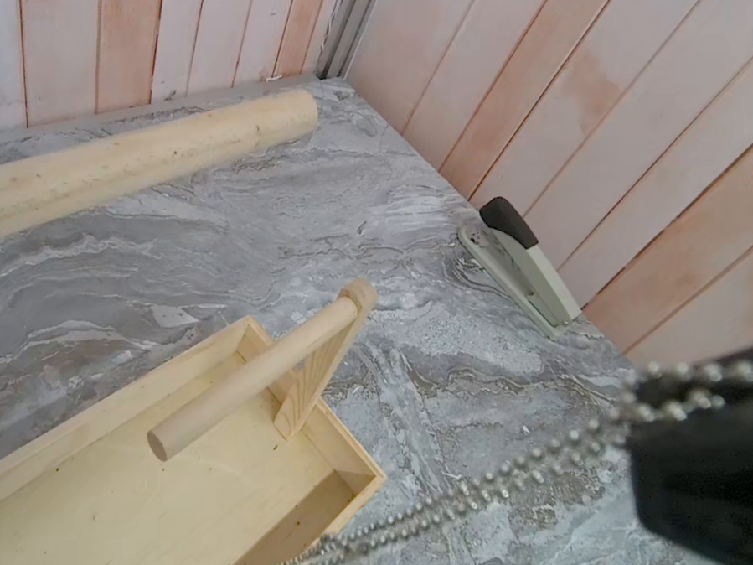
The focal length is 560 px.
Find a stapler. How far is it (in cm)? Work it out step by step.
Pixel: (504, 246)
Edge pixels: (481, 218), (571, 320)
Span in the image = sqrt((571 - 481)^2 + (320 - 218)^2) = 136 px
Real span: about 13.5 cm
Distance from the camera = focal length * real span / span in the image = 560 * 13.5 / 136 = 55.6 cm
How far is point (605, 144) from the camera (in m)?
0.60
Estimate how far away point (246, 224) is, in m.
0.53
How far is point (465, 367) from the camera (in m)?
0.52
